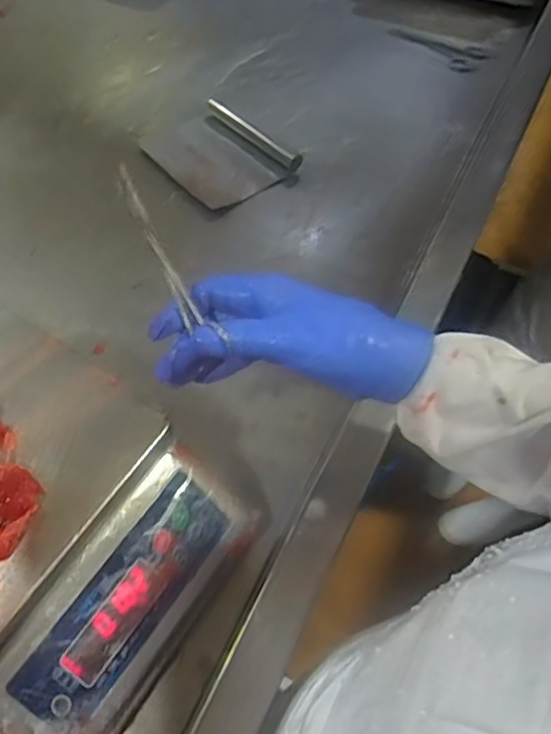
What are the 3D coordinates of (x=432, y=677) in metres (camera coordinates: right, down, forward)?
(0.055, 0.115, 0.249)

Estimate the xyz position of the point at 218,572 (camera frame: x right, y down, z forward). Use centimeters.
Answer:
(-4.6, 15.4, 48.0)

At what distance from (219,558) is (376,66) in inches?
26.92

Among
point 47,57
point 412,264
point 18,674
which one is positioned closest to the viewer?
point 18,674

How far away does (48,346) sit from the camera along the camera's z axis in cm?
46.4

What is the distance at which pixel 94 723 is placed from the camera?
16.20 inches

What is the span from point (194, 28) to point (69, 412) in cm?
69.2

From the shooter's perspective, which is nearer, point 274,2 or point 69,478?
point 69,478

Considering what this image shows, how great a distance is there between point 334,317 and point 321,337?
0.64 inches

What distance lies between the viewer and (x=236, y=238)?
696mm

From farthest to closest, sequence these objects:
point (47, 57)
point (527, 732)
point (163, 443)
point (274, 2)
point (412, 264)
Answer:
1. point (274, 2)
2. point (47, 57)
3. point (412, 264)
4. point (163, 443)
5. point (527, 732)

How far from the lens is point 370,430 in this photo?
1.794ft

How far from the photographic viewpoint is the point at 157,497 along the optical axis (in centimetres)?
45.9

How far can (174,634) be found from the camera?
0.459 meters

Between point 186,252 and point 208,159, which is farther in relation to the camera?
point 208,159

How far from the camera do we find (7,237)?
0.670 metres

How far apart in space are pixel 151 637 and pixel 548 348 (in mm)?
787

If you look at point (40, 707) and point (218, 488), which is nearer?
point (40, 707)

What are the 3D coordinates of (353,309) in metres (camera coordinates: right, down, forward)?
(0.043, -0.035, 0.406)

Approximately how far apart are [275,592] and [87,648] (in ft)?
0.444

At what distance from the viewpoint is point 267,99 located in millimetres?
846

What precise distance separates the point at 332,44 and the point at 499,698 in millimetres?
895

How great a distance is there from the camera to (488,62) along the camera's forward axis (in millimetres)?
903
